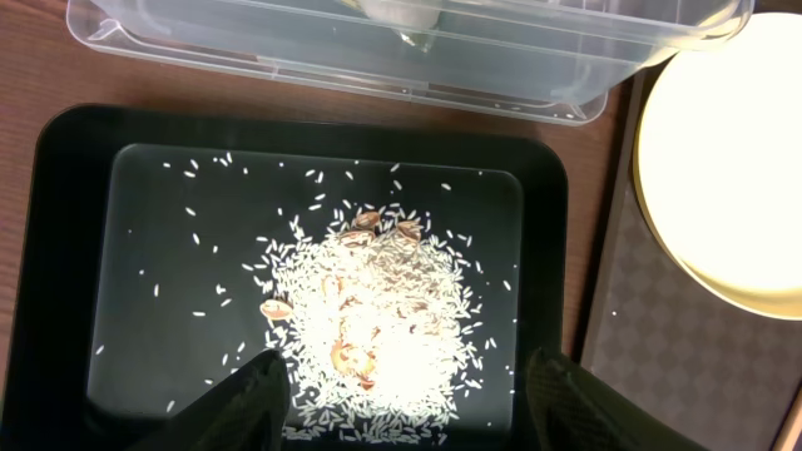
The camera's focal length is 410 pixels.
how far do I still have to push forward to be even with the black tray seen at (63, 251)
The forward offset of the black tray seen at (63, 251) from the gripper's fingertips along the gripper's axis is 114mm.
In this wrist-cam shot, is the black tray seen at (63, 251) on the left or the right side of the fingers?
The lateral correction needed for the black tray seen at (63, 251) is to the left.
